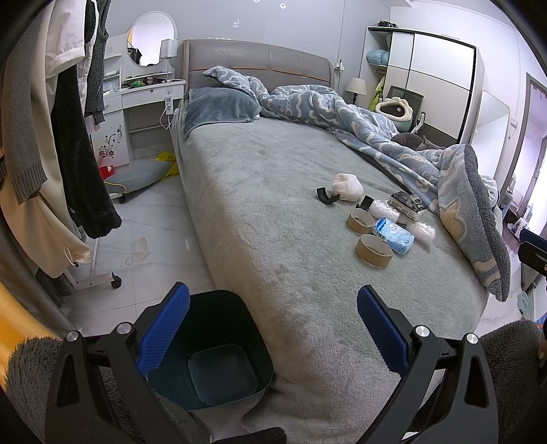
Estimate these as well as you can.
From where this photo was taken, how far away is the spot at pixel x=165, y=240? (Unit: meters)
About 0.862 m from the camera.
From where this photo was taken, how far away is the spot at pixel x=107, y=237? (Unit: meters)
About 0.816 m from the camera.
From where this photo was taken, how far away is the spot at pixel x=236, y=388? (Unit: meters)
About 0.433 m from the camera.
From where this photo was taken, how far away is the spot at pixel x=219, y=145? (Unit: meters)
About 0.641 m from the camera.
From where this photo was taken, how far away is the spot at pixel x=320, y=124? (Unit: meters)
About 1.021 m from the camera.
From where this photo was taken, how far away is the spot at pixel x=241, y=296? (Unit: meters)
About 0.364 m from the camera.
